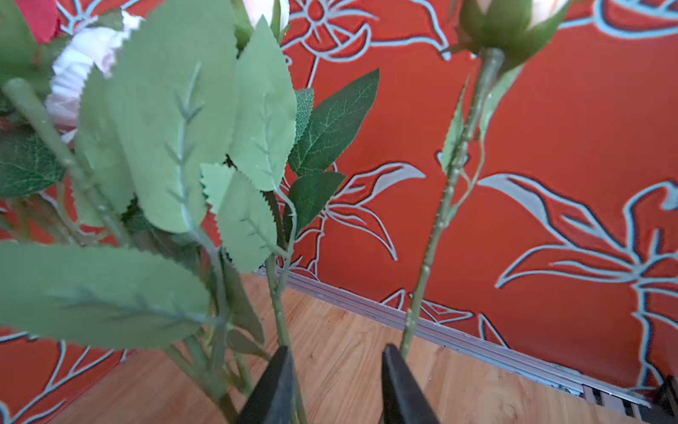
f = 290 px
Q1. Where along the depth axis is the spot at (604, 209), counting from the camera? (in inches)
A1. 13.6 in

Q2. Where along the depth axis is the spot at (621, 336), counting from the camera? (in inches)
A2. 15.8 in

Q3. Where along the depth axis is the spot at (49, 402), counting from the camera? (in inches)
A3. 16.5 in

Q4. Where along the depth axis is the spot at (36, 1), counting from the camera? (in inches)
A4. 3.9 in

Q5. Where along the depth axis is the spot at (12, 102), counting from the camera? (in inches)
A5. 3.7 in

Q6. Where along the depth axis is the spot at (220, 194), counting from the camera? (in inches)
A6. 3.7 in

